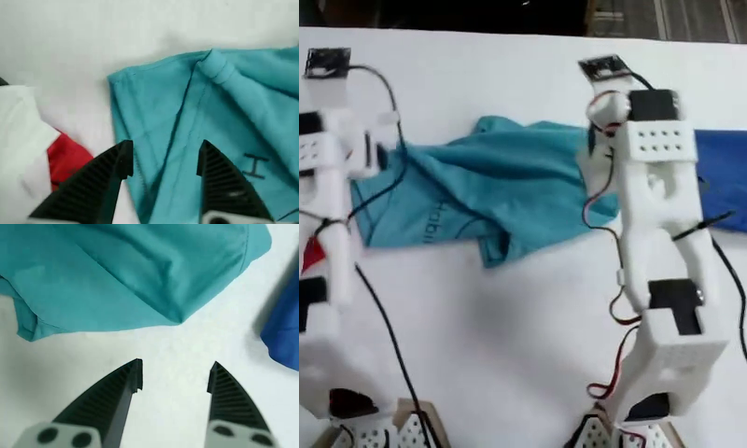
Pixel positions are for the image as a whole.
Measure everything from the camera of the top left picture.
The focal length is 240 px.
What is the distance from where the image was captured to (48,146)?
0.171m

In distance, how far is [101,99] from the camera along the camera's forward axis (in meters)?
0.191

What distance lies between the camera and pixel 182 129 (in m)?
0.191

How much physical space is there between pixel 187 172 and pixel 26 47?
162mm

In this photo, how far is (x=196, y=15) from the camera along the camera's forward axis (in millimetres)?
188

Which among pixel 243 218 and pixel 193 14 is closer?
pixel 243 218

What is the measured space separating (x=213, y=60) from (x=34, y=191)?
0.513 feet

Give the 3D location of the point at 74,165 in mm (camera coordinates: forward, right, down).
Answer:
(175, -55, 39)

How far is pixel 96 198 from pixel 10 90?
0.120 m

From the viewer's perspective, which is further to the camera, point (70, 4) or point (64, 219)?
point (70, 4)

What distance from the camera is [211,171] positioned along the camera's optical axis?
103 millimetres

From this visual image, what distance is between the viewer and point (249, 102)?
0.182 meters

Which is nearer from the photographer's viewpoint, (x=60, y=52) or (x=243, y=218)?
(x=243, y=218)

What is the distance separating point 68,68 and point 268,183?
0.600 ft

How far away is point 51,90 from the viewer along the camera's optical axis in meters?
0.190

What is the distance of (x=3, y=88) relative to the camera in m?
0.167

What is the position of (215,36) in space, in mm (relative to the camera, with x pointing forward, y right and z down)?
(189, 51, -58)
